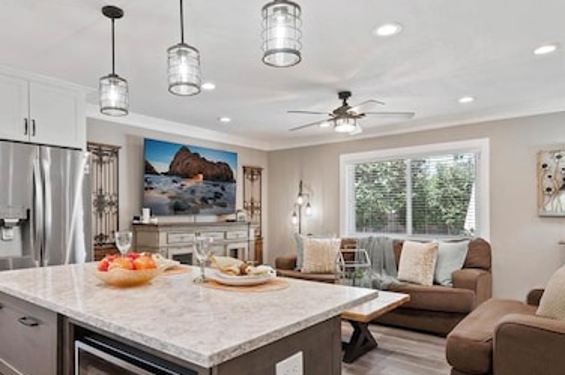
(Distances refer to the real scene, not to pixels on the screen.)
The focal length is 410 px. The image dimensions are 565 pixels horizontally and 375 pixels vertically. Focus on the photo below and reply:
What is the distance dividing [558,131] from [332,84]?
2.75 meters

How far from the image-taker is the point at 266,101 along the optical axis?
4615 mm

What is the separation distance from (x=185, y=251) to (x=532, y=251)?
4.16 m

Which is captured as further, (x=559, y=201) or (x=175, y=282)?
(x=559, y=201)

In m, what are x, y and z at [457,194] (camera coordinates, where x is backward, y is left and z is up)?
(-5.55, -2.27, -0.12)

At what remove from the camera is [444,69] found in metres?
3.77

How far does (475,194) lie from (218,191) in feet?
11.5

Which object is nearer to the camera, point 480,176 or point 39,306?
point 39,306

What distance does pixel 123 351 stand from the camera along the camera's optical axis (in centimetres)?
125

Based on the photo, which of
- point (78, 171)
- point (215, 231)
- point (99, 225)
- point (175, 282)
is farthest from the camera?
point (215, 231)

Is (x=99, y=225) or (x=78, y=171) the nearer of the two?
(x=78, y=171)

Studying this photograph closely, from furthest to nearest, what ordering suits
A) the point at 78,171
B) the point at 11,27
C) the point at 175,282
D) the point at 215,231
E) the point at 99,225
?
the point at 215,231, the point at 99,225, the point at 78,171, the point at 11,27, the point at 175,282

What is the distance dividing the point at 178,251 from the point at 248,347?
4.22 meters

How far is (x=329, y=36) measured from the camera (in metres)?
3.02

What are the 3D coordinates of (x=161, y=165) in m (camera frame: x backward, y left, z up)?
(-5.29, 1.62, 0.27)

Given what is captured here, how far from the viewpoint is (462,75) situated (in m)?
3.94

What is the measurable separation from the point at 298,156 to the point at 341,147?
2.65 ft

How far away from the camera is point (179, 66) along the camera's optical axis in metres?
2.01

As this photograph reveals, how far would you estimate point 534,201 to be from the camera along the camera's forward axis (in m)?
4.93

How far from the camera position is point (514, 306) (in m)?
3.42

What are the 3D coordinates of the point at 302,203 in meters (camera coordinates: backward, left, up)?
(-6.79, -0.30, -0.29)

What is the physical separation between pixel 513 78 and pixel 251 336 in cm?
401

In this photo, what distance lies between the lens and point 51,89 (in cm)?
366
